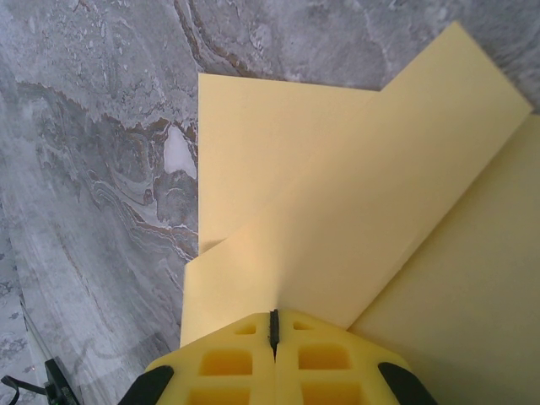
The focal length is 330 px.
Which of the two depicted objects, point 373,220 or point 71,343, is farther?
point 71,343

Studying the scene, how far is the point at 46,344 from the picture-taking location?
0.465 meters

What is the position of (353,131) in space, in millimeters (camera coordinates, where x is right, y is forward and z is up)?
(17, 69, 15)

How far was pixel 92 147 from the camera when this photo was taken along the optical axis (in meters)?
0.177

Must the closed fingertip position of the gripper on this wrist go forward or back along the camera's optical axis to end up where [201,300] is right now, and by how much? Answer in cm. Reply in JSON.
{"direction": "forward", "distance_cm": 3.2}

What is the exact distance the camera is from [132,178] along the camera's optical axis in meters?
0.148

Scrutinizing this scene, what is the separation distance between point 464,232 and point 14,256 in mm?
654

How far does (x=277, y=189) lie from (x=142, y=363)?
6.35 inches

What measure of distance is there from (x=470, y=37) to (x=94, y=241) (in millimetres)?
220

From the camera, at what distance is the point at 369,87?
0.064 metres

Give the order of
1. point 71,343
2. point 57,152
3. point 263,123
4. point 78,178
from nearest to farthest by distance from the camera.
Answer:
point 263,123
point 78,178
point 57,152
point 71,343

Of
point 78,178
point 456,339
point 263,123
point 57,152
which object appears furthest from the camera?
point 57,152

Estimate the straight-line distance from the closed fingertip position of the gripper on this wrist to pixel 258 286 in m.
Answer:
0.013

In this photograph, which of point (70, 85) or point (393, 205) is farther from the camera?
point (70, 85)

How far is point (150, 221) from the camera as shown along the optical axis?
144 mm

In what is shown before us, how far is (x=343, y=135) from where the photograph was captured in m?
0.071

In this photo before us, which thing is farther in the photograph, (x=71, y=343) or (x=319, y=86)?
(x=71, y=343)

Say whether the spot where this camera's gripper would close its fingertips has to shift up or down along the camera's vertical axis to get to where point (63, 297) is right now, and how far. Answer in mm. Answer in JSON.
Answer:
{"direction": "down", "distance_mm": 56}

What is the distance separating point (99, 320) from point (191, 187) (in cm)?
17.9

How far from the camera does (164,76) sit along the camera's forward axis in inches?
4.47

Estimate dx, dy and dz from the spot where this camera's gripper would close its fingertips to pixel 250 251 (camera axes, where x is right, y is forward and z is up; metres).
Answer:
(-0.007, 0.007, 0.021)

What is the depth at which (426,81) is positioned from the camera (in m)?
0.057

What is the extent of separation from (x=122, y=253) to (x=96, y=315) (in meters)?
0.100

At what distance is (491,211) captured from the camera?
0.054 m

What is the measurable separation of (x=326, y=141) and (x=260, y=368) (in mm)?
49

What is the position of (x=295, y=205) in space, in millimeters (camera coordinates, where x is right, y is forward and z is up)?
(6, 84, -1)

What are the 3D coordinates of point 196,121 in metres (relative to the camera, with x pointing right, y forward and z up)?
(-0.024, 0.105, 0.026)
